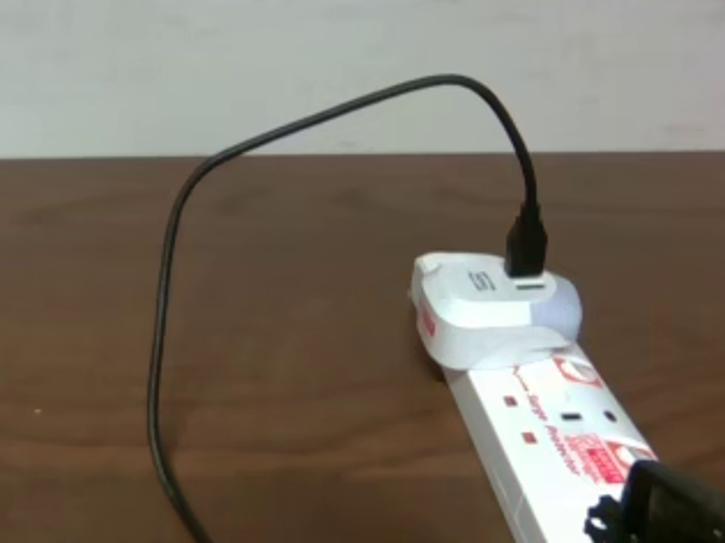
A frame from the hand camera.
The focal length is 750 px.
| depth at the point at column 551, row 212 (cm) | 56.7 |
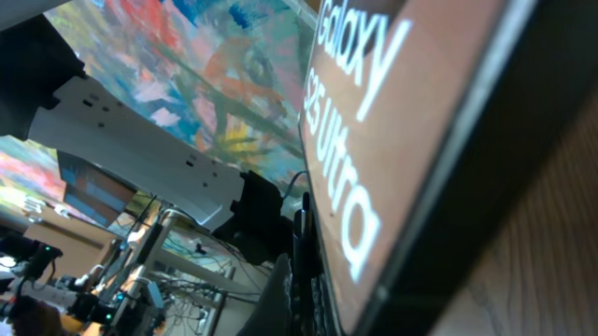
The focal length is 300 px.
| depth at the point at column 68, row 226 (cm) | 343.5 |
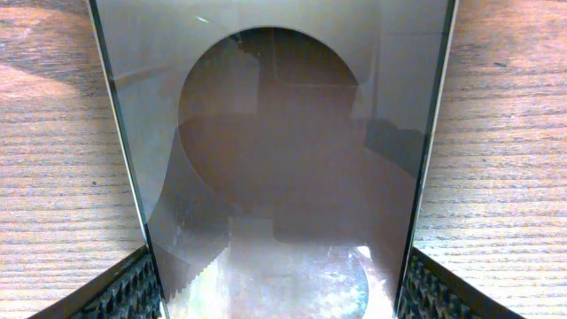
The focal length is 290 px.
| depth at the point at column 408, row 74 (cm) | 6.4 |
